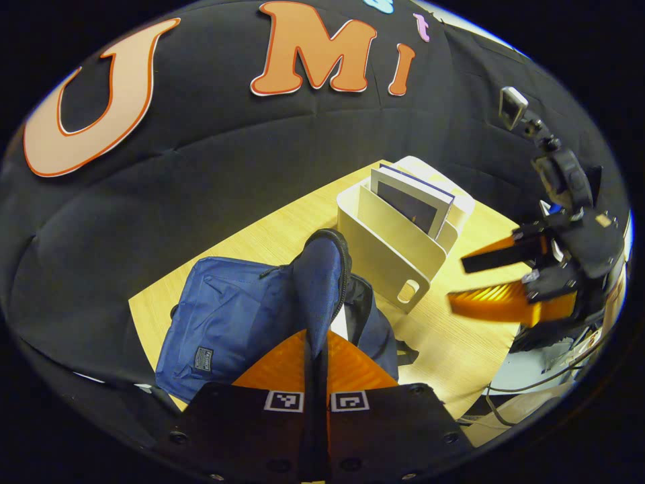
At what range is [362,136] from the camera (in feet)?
2.14

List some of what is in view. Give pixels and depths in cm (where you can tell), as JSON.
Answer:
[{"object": "bookshelf", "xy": [390, 249], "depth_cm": 34.1}, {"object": "wooden table", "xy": [283, 228], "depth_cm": 59.8}, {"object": "pale box", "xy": [525, 376]}, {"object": "blue schoolbag", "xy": [229, 316], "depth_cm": 30.8}]

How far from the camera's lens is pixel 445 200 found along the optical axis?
317 mm

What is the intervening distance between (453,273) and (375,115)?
0.61 m

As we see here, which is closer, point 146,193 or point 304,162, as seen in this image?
point 146,193

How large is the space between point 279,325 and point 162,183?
0.36 meters

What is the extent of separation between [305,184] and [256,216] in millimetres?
188

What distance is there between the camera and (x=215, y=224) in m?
0.49

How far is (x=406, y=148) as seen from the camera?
0.95 m

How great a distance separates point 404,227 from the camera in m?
0.41

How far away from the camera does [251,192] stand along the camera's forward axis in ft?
1.66

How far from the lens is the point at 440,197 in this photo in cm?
32.2

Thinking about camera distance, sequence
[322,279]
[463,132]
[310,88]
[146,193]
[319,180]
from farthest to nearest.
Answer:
[463,132]
[319,180]
[310,88]
[146,193]
[322,279]

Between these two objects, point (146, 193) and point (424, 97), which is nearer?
point (146, 193)

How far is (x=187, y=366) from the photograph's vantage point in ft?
0.76

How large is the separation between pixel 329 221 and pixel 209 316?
44.3 cm

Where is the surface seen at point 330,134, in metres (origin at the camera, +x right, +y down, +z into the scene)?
(0.029, -0.346, 0.542)

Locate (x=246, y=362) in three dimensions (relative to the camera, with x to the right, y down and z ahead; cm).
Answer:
(-11.1, 20.6, 26.0)
